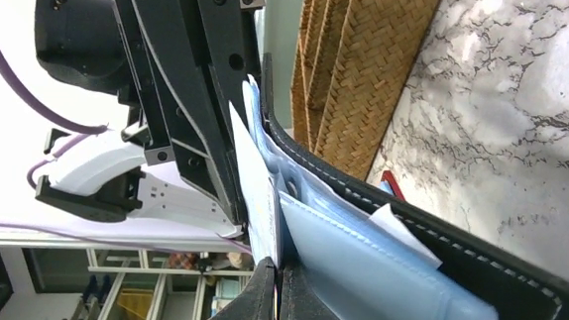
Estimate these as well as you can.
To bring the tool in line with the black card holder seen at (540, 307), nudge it right.
